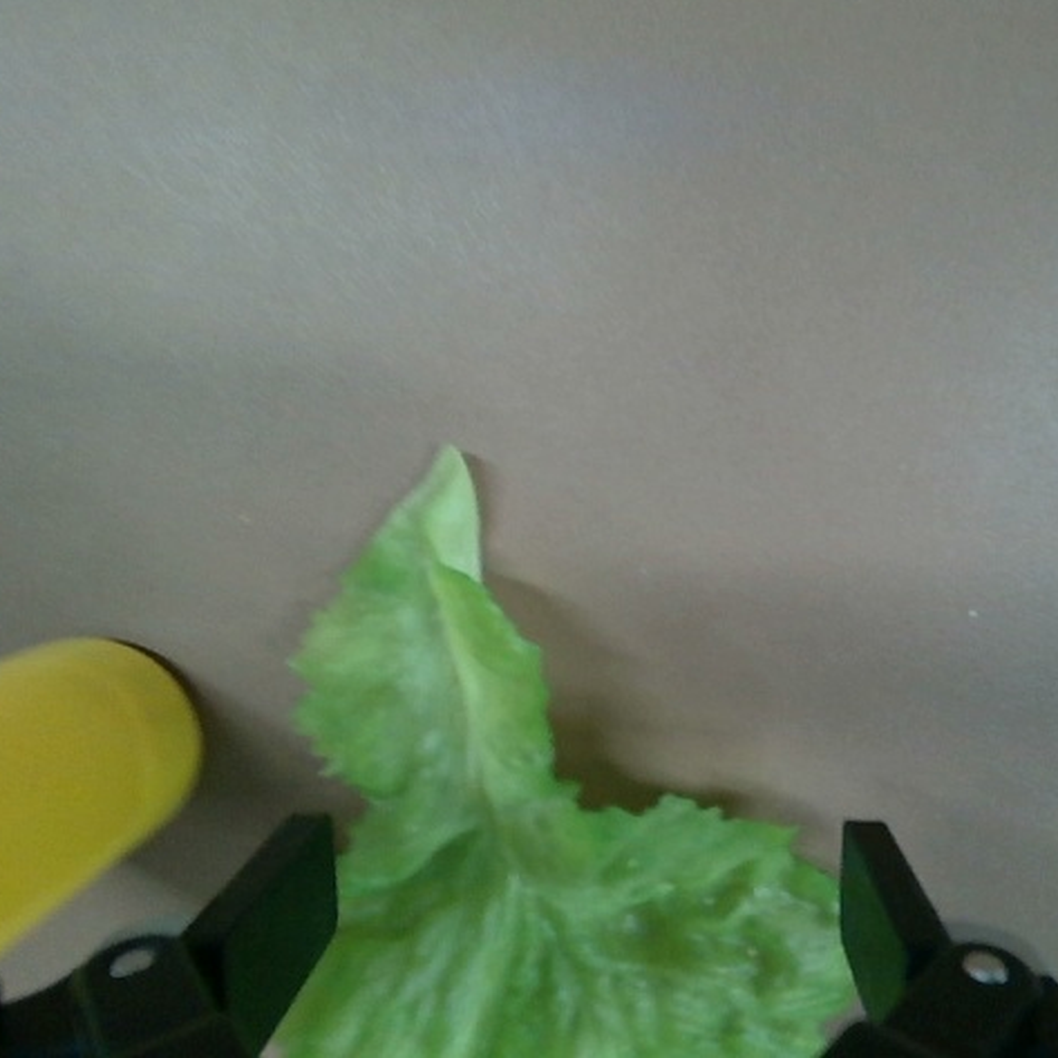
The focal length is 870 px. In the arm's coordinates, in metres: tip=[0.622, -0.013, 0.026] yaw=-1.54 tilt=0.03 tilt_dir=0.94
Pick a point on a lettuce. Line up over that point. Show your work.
Lettuce: pixel (520, 922)
Spot straight below the gripper: (597, 824)
Offset right in the picture ≈ -0.018 m
Offset up in the picture ≈ -0.028 m
Picture right, in the arm's axes = (cos(yaw), sin(yaw)) = (cos(-1.54), sin(-1.54)) = (0.031, -1.000)
Picture up, in the arm's axes = (-sin(yaw), cos(yaw)) = (1.000, 0.031)
Move = offset right * picture right + offset up * picture up = -0.018 * (0.031, -1.000) + (-0.028) * (1.000, 0.031) = (-0.029, 0.017) m
Goal = tip + move = (0.622, -0.013) + (-0.029, 0.017) = (0.593, 0.004) m
Length of the move = sqrt((-0.029)^2 + 0.017^2) = 0.034 m
Lined up before the move (within 0.02 m)? 0.034 >= 0.02, so no
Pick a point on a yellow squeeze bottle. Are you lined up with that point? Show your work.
Yellow squeeze bottle: pixel (61, 743)
Spot straight below the gripper: (597, 824)
Offset right in the picture ≈ -0.092 m
Offset up in the picture ≈ 0.023 m
Picture right, in the arm's axes = (cos(yaw), sin(yaw)) = (cos(-1.54), sin(-1.54)) = (0.031, -1.000)
Picture up, in the arm's axes = (-sin(yaw), cos(yaw)) = (1.000, 0.031)
Move = offset right * picture right + offset up * picture up = -0.092 * (0.031, -1.000) + 0.023 * (1.000, 0.031) = (0.020, 0.093) m
Goal = tip + move = (0.622, -0.013) + (0.020, 0.093) = (0.642, 0.080) m
Length of the move = sqrt(0.020^2 + 0.093^2) = 0.095 m
Lined up (within 0.02 m)? 0.095 >= 0.02, so no
